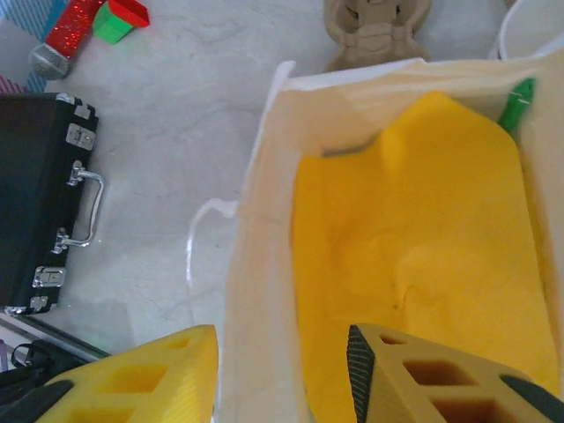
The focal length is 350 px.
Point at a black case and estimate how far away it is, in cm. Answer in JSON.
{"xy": [35, 167], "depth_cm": 44.6}
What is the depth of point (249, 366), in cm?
13.9
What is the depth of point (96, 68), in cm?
53.4
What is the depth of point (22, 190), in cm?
44.8
